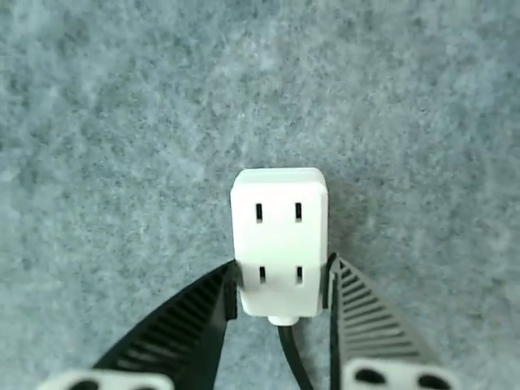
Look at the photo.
Does the white plug block at pixel (279, 203) measure less than 5 centimeters from side to side?
yep
